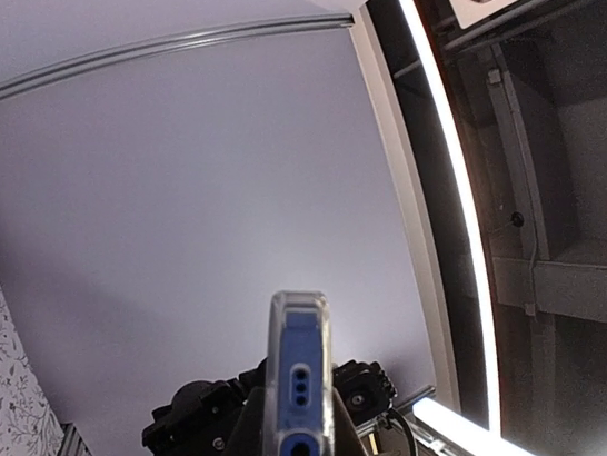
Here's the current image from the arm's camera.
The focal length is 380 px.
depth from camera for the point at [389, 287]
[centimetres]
95
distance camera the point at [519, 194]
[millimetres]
2235
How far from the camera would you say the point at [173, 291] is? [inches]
30
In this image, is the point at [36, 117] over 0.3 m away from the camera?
Yes
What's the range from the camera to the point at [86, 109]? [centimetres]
67
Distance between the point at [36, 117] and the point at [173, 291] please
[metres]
0.48
